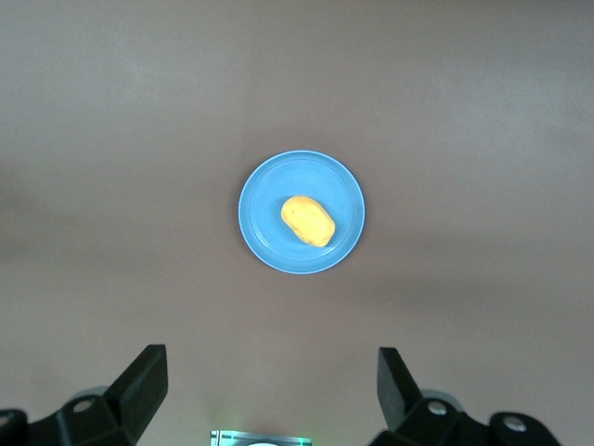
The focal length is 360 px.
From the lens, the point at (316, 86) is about 54.2 cm away.
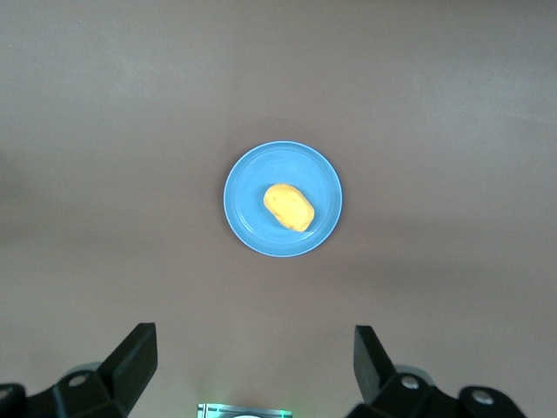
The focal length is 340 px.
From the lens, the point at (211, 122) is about 55.6 cm away.
